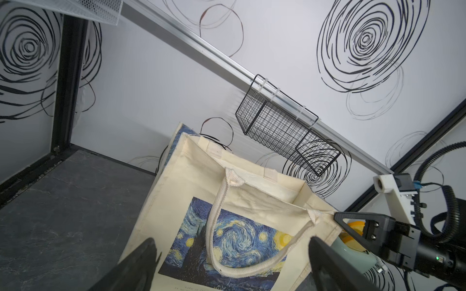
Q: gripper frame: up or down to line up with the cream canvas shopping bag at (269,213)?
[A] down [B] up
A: A
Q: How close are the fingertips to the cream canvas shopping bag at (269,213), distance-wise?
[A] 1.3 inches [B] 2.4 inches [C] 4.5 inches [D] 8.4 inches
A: D
